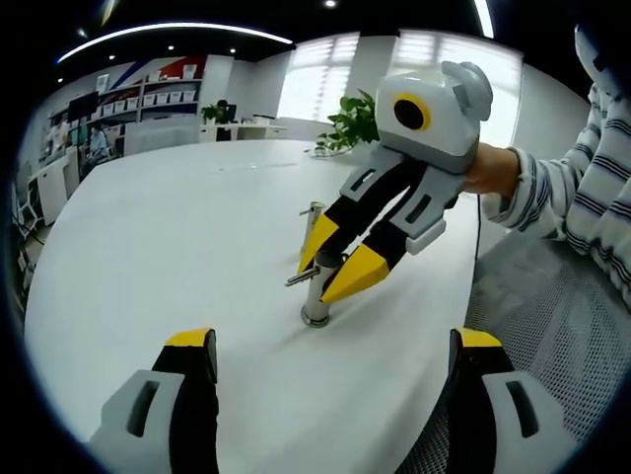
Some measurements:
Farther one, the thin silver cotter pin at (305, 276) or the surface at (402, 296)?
The surface at (402, 296) is deeper.
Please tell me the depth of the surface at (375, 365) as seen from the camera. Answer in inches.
Somewhere near 5.5 in.
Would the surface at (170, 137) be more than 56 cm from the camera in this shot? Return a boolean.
true
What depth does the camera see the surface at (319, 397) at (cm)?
It's about 11.1 cm away.
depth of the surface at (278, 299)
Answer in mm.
180 mm.
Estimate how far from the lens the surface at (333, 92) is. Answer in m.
Maybe 2.722 m.
